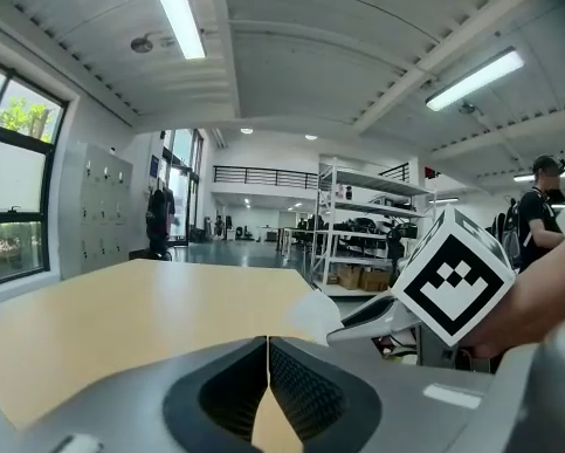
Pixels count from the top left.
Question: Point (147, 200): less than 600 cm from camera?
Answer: yes

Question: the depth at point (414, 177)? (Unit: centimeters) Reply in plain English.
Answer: From the lens, point (414, 177) is about 283 cm away.

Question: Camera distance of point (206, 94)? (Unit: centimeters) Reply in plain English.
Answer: Point (206, 94) is at a depth of 199 cm.

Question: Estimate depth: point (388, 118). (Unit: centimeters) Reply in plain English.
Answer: The distance between the lens and point (388, 118) is 228 cm.

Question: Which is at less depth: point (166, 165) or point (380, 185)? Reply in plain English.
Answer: When point (166, 165) and point (380, 185) are compared by distance to the camera, the closer is point (380, 185).

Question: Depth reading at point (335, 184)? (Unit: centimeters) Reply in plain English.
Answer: Measured from the camera, point (335, 184) is 204 cm away.

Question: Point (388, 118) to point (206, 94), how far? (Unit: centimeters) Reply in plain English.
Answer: Between point (388, 118) and point (206, 94), the distance is 254 cm.

